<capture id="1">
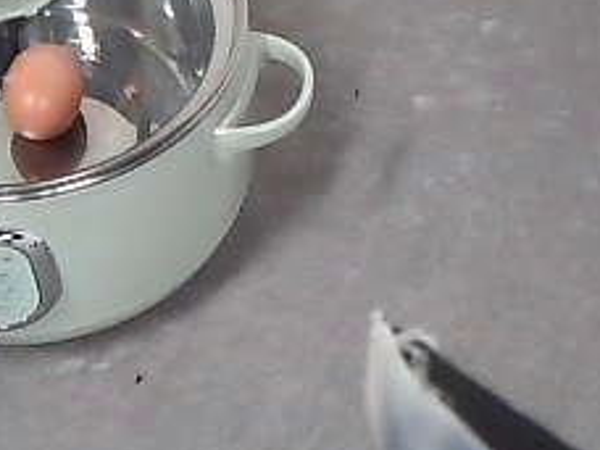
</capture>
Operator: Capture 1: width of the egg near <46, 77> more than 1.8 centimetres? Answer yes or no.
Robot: yes
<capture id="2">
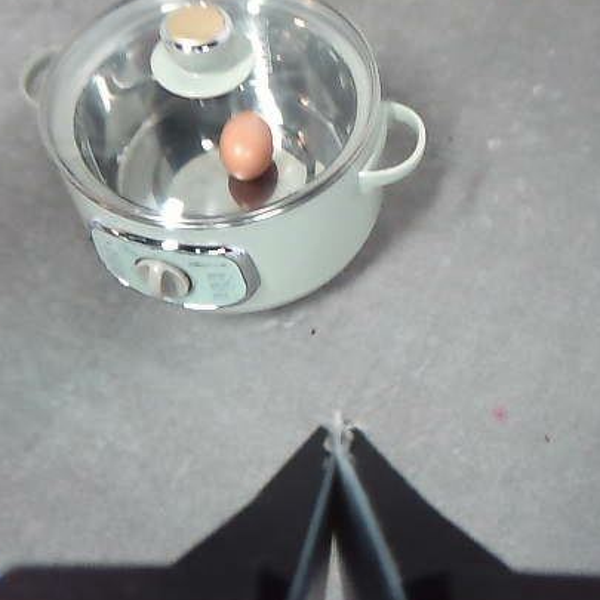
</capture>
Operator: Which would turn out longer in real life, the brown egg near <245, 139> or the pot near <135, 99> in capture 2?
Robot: the pot
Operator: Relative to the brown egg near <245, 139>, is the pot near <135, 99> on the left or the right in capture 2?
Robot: left
